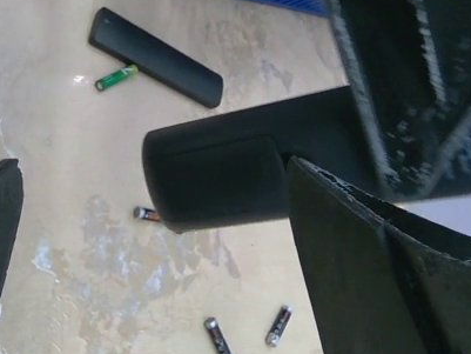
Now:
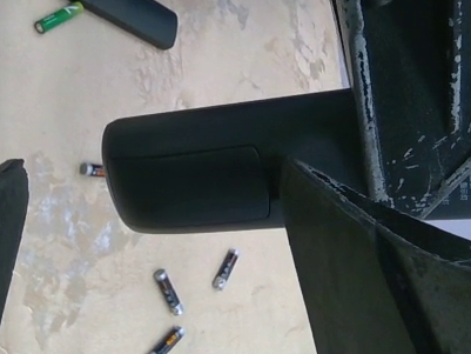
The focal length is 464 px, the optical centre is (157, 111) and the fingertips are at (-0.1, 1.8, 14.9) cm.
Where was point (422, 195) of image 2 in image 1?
[420, 164]
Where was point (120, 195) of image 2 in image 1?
[157, 197]
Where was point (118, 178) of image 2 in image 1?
[154, 179]
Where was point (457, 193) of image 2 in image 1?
[457, 165]
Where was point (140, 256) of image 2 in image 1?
[190, 303]
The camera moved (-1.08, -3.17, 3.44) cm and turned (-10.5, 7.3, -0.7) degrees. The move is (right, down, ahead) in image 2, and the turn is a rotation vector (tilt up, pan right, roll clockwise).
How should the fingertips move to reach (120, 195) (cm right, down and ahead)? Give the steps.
In image 1: (157, 197)
Lens distortion: small
With the camera's turn undone = (157, 197) rotated by (10.5, -7.3, 0.7) degrees = (97, 111)
Parallax in y = 111 - 195 = -84 px
Pixels from centre = 111 - 111 = 0 px
Depth = (focal length · move down - pixels from centre · move ahead) / parallax = (464 · (-3.17) - 0 · 3.44) / (-84) = (-1470.88 - 0) / (-84) = -1470.88 / (-84) = 17.5 cm
Right of the camera = (x - centre x) · depth / focal length = (120 - 157) · 17.5 / 464 = -1.4 cm
Down from the camera = (y - centre y) · depth / focal length = (195 - 111) · 17.5 / 464 = 3.2 cm
From the fingertips = (right, down, depth) - fingertips = (-1.4, 3.2, 17.5) - (-0.1, 1.8, 14.9) = (-1.3, 1.4, 2.6) cm
Would closing now pinch that exact spot? no
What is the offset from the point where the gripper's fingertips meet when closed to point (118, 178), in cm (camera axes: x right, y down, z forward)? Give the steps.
In image 1: (154, 179)
Lens distortion: small
With the camera's turn undone = (154, 179) rotated by (10.5, -7.3, 0.7) degrees = (94, 93)
Parallax in y = 93 - 178 = -85 px
Pixels from centre = 93 - 111 = -18 px
Depth = (focal length · move down - pixels from centre · move ahead) / parallax = (464 · (-3.17) - (-18) · 3.44) / (-85) = (-1470.88 - (-61.92)) / (-85) = -1408.96 / (-85) = 16.6 cm
Right of the camera = (x - centre x) · depth / focal length = (118 - 157) · 16.6 / 464 = -1.4 cm
Down from the camera = (y - centre y) · depth / focal length = (178 - 111) · 16.6 / 464 = 2.4 cm
From the fingertips = (right, down, depth) - fingertips = (-1.4, 2.4, 16.6) - (-0.1, 1.8, 14.9) = (-1.3, 0.6, 1.7) cm
Would closing now pinch that exact spot? maybe
